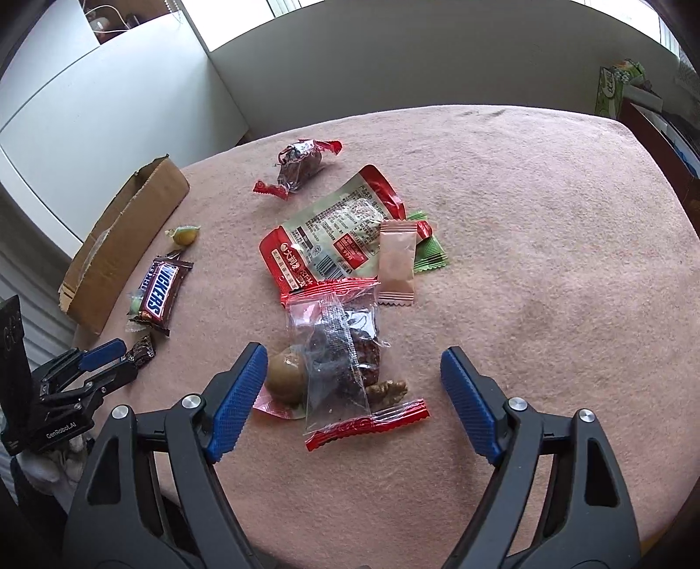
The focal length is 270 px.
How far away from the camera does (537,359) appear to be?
0.104 meters

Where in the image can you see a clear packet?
(334,350)

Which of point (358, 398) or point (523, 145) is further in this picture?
point (523, 145)

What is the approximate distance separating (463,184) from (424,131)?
0.089 meters

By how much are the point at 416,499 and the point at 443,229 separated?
6.09 inches

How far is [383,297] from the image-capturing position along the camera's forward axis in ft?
0.487

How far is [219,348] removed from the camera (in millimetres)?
163

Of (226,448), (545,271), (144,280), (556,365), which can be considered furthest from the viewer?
(144,280)

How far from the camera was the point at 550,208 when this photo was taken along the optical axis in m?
0.146

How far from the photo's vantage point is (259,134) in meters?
0.779

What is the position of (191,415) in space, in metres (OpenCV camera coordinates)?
(-0.048, 0.042, 0.062)

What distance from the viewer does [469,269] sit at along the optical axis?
143 millimetres

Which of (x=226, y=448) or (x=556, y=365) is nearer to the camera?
(x=226, y=448)

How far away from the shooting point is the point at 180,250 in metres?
0.244

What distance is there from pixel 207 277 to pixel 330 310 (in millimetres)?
137

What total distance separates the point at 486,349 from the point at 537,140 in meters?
0.209

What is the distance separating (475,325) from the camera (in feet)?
0.407

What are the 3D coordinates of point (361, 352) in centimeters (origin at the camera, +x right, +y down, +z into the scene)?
(0.4, 3.4, 11.6)
